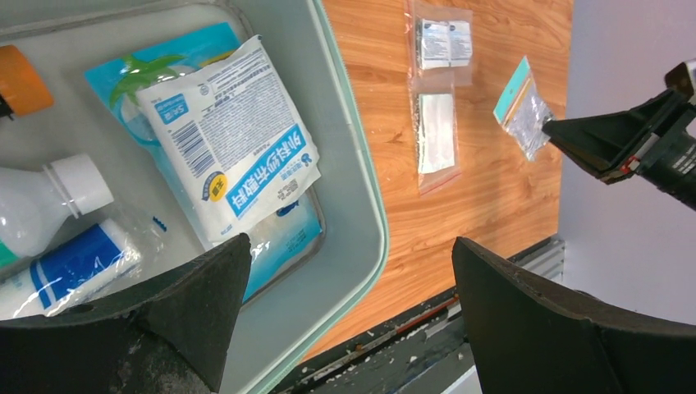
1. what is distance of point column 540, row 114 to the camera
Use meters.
~0.400 m
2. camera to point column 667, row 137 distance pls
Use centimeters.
~34.4 cm
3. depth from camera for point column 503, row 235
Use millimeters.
~576 mm
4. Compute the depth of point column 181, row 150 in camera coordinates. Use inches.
~7.3 in
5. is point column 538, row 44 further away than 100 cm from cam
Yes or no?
No
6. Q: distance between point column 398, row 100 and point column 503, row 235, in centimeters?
~32.4 cm
